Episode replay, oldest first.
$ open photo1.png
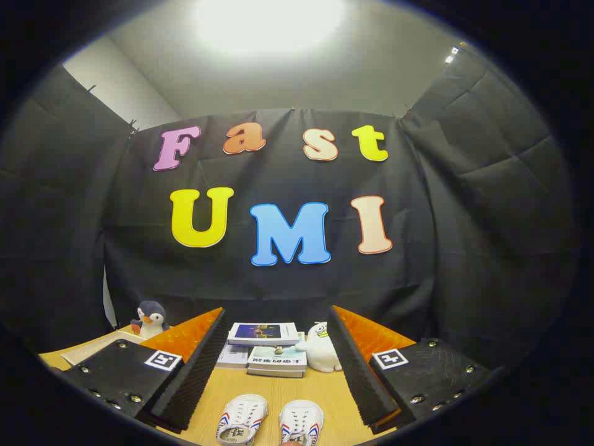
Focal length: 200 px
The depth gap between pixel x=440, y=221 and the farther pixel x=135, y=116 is 19.0 inches.
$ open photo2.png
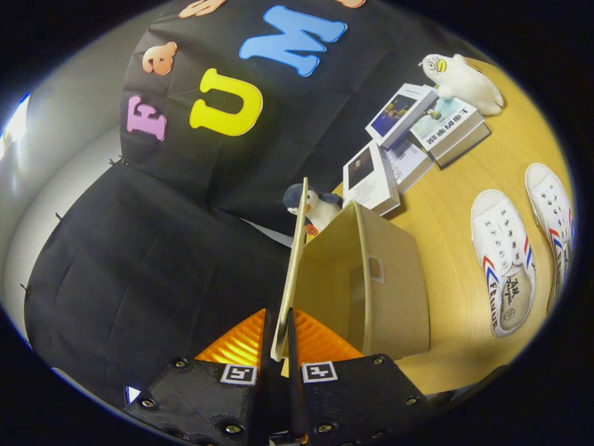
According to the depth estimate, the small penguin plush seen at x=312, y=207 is 23.6 inches from the camera.
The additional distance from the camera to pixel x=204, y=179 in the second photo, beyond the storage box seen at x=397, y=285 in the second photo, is 30.7 inches.
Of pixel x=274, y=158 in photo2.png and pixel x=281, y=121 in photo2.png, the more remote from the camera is pixel x=274, y=158 in photo2.png.
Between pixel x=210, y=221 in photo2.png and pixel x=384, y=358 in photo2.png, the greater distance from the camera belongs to pixel x=210, y=221 in photo2.png.
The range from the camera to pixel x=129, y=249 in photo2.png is 28.7 inches.
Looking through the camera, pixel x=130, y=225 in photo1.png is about 34.0 inches away.
